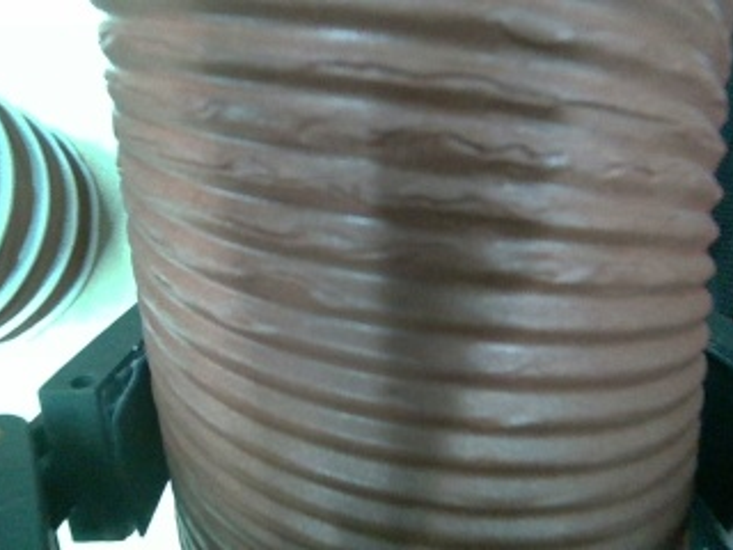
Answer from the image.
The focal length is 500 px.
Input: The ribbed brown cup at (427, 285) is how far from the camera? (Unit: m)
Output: It's about 0.046 m away.
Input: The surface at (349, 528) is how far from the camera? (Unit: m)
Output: It's about 0.051 m away.
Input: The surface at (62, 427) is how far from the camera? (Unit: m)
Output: It's about 0.062 m away.
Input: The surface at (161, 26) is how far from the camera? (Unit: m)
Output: It's about 0.048 m away.
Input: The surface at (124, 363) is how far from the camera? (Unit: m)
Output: It's about 0.069 m away.
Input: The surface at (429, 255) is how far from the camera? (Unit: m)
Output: It's about 0.045 m away.
